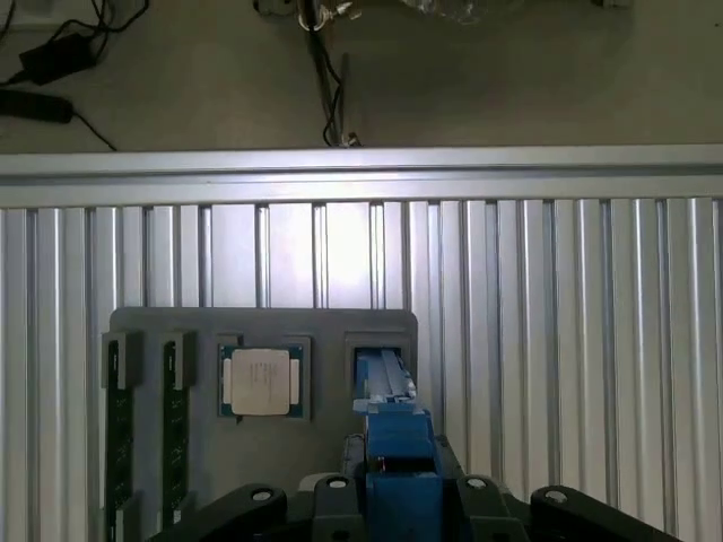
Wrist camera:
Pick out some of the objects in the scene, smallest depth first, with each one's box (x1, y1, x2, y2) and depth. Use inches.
green RAM module: [162, 341, 189, 528], 11.1 in
green RAM module: [105, 340, 133, 542], 11.1 in
gray plastic tray: [108, 307, 417, 539], 11.5 in
black power adapter: [19, 33, 96, 86], 44.5 in

